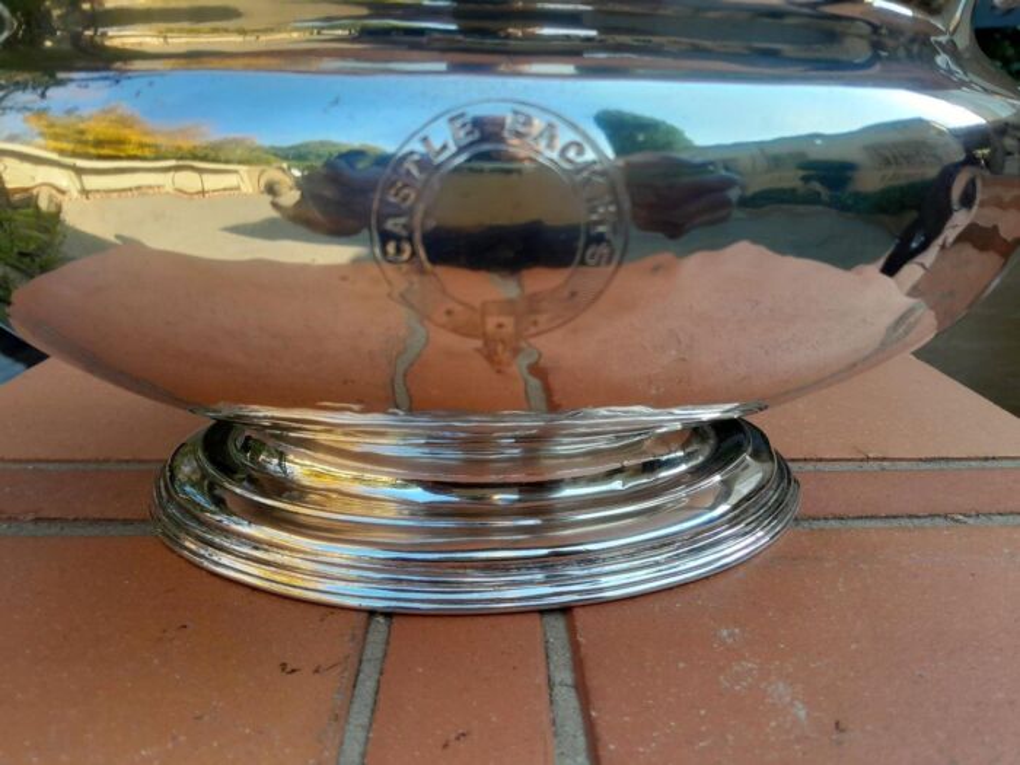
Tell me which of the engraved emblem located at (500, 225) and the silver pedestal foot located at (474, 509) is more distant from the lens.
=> The silver pedestal foot lies farther out.
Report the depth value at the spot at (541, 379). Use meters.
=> Maybe 0.39 metres.
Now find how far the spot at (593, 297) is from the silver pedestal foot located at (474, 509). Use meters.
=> Roughly 0.10 metres.
